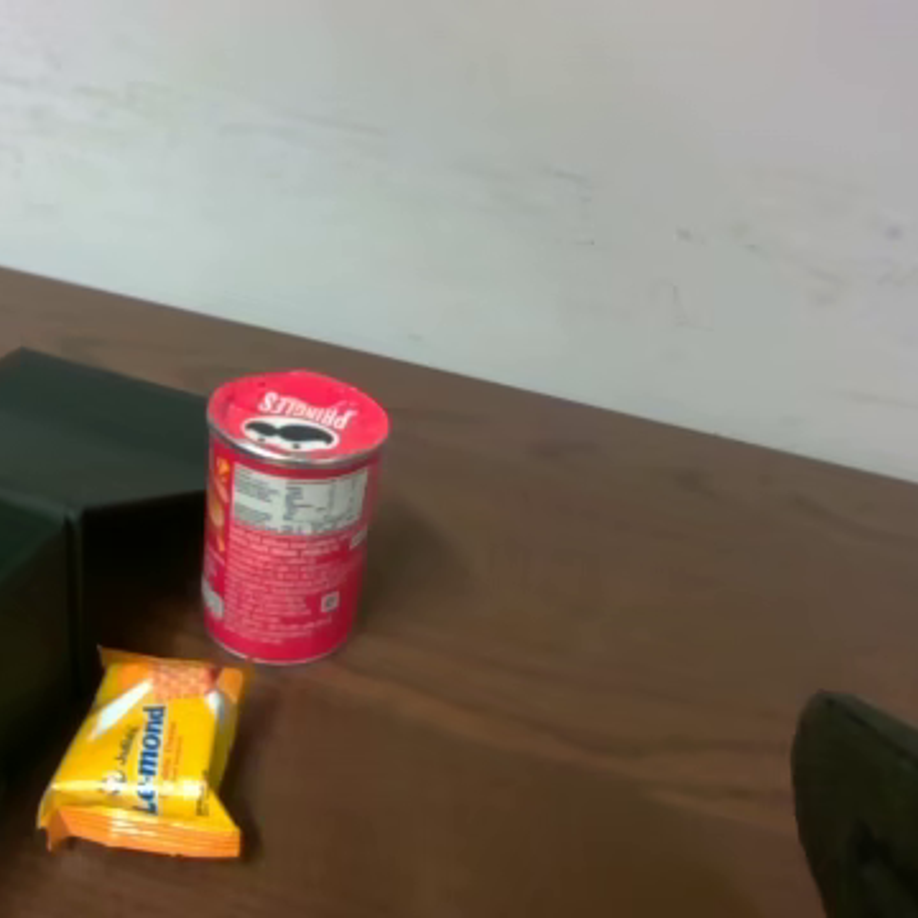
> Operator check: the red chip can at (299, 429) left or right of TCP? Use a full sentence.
Relative to the end effector, the red chip can at (299, 429) falls on the left.
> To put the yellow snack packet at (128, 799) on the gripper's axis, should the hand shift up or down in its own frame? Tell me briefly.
Shift down.
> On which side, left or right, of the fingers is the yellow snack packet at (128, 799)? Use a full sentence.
Horizontally, the yellow snack packet at (128, 799) is offset from the gripper to the left.
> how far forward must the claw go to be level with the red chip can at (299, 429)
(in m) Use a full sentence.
Looking down the gripper's axis, the fingertips are behind the red chip can at (299, 429) by 0.217 meters.
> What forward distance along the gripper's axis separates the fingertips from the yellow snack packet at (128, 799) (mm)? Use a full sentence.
The remaining forward travel before the fingers are even with the yellow snack packet at (128, 799) is 113 millimeters.
